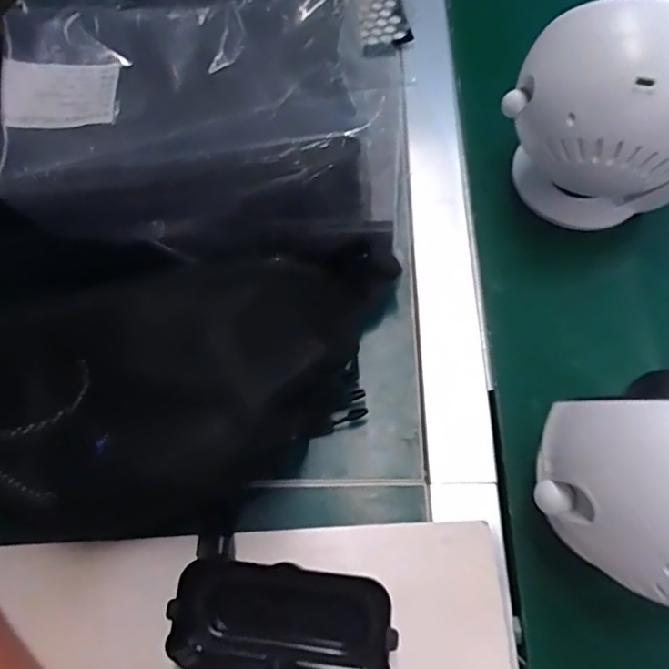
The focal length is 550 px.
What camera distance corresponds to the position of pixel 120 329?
0.968 ft

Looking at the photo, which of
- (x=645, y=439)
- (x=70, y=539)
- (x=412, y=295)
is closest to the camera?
(x=645, y=439)

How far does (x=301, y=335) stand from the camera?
328mm

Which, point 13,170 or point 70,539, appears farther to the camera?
point 70,539

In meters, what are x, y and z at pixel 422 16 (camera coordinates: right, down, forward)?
(0.073, -0.265, 0.455)

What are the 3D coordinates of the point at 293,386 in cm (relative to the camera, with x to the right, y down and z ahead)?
(-2.5, 3.1, 32.7)

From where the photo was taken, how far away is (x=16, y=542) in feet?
1.044

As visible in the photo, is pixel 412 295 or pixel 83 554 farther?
pixel 412 295

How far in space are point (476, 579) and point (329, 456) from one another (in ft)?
0.345

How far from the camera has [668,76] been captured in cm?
27.2

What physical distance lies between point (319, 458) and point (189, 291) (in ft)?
0.412

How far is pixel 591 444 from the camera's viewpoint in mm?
230

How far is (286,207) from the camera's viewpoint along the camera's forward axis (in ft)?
1.003

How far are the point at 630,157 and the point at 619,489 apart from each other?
0.185 m

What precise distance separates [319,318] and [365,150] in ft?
0.333

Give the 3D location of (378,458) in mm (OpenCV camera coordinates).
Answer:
(26, 75, 329)

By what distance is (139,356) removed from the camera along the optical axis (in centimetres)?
30.3

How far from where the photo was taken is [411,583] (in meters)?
0.300

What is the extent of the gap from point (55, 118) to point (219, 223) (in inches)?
4.44

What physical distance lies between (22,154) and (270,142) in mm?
135

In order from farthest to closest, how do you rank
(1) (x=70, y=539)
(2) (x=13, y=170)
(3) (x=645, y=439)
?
(1) (x=70, y=539), (2) (x=13, y=170), (3) (x=645, y=439)

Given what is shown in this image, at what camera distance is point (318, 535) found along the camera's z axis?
1.023ft
